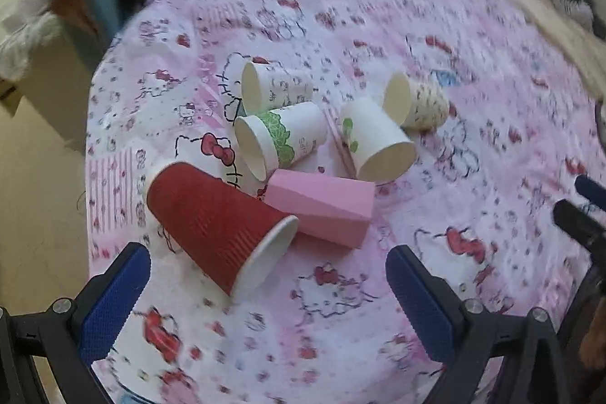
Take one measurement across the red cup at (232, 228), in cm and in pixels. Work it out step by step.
Physical size ≈ 13.6 cm
Endpoints: (168, 165), (273, 268)
Size in pixels = √((273 - 168)² + (268 - 165)²) = 147 px
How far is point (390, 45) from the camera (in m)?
0.432
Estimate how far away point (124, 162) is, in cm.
32.5
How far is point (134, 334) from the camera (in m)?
0.225
